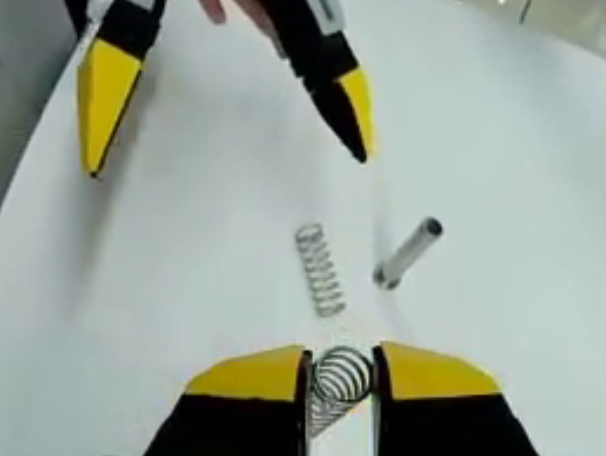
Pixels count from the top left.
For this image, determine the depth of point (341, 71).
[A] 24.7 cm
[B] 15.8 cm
[A]
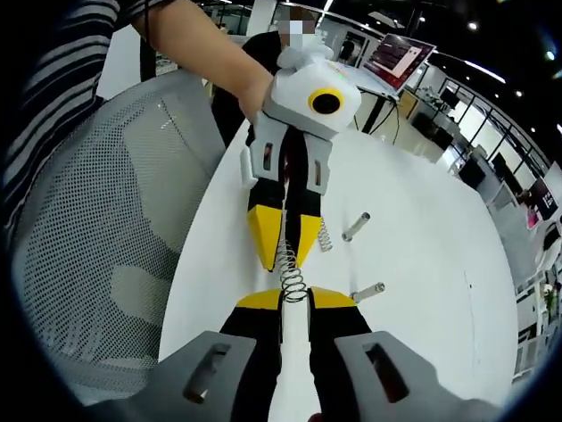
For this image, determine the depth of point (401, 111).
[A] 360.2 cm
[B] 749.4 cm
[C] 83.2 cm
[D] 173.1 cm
[A]
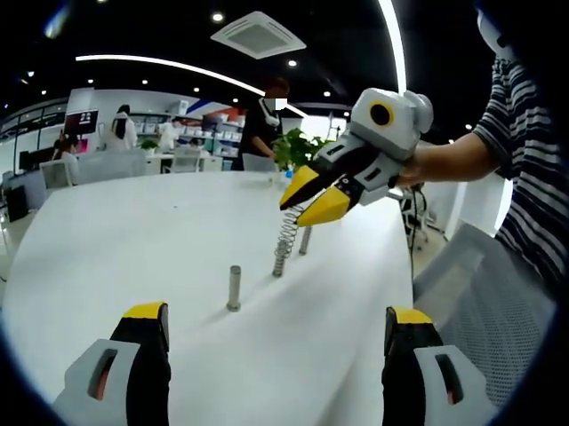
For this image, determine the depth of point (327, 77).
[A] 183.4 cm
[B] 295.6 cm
[B]
